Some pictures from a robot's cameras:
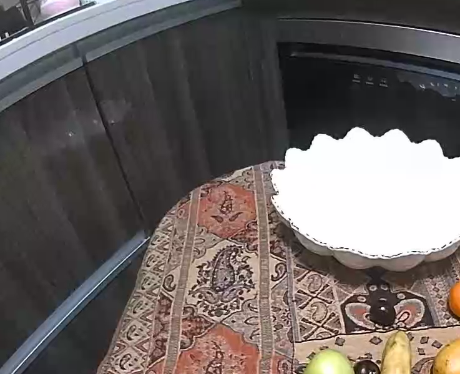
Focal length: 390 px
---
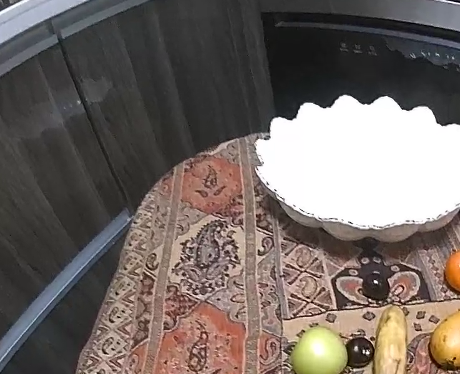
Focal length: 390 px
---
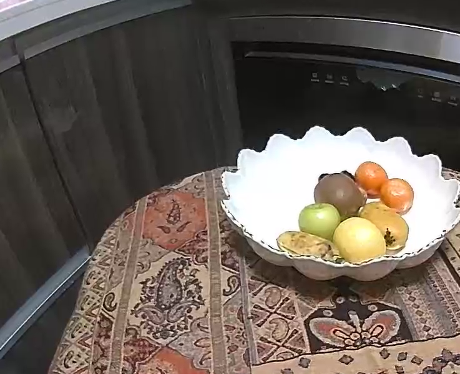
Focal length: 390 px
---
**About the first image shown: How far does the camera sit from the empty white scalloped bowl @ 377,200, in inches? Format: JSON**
{"estimate_in": 20.9}

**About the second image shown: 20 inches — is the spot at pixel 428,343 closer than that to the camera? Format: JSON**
{"estimate": true}

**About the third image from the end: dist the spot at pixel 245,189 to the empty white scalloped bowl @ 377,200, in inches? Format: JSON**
{"estimate_in": 8.3}

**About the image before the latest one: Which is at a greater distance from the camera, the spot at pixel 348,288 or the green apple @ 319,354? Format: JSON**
{"estimate": "spot at pixel 348,288"}

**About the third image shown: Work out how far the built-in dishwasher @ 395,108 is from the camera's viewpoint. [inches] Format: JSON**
{"estimate_in": 24.3}

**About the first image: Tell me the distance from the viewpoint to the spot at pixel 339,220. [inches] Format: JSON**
{"estimate_in": 20.2}

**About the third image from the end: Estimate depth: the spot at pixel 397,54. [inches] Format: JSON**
{"estimate_in": 24.5}

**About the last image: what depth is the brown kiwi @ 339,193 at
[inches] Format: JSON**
{"estimate_in": 17.6}

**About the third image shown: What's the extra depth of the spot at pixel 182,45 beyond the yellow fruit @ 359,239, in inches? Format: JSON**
{"estimate_in": 13.1}

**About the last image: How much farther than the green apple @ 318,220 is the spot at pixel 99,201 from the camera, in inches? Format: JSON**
{"estimate_in": 7.8}

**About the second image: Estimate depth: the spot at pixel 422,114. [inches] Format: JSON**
{"estimate_in": 20.0}

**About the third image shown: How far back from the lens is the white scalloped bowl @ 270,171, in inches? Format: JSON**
{"estimate_in": 20.6}

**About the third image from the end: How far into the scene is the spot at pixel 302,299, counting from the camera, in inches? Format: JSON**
{"estimate_in": 16.6}

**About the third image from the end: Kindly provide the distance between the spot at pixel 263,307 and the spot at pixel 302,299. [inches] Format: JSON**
{"estimate_in": 1.8}

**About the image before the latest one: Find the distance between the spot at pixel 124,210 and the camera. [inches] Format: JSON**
{"estimate_in": 25.8}

